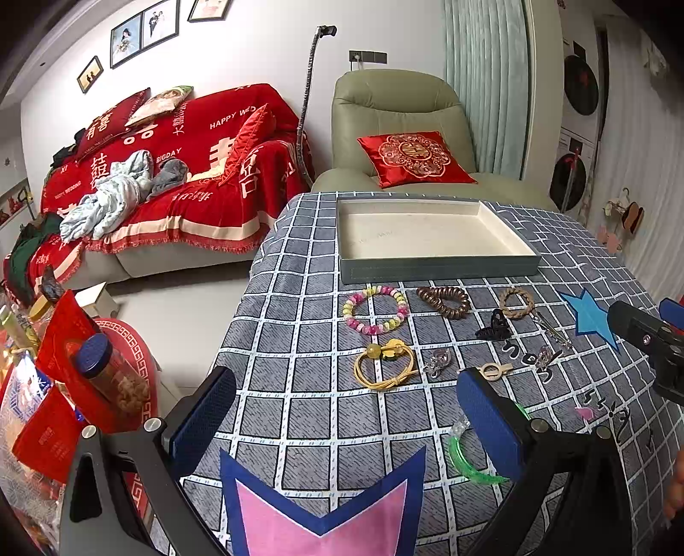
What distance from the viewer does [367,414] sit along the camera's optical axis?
19.1cm

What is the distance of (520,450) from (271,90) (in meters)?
1.779

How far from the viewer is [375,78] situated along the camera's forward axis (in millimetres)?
1043

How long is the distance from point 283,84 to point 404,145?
3.325 ft

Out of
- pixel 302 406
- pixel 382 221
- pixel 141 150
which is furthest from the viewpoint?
pixel 141 150

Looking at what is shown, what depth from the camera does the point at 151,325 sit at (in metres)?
1.022

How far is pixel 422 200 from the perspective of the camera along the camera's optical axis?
0.460 m

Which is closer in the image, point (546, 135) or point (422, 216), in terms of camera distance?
point (422, 216)

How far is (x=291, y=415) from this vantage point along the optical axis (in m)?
0.194

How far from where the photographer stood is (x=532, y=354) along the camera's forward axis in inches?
8.62

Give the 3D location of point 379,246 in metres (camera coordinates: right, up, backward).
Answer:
(0.050, 0.067, -0.376)

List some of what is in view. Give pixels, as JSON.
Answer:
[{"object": "pink-and-yellow bead bracelet", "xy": [375, 309]}]

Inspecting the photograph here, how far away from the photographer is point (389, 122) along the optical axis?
112.1cm

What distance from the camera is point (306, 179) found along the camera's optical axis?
3.032ft

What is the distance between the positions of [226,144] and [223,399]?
1.587 meters

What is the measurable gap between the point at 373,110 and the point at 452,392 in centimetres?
137.2

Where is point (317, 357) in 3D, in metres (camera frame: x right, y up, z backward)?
(-0.025, -0.060, -0.239)

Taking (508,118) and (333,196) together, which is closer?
(333,196)
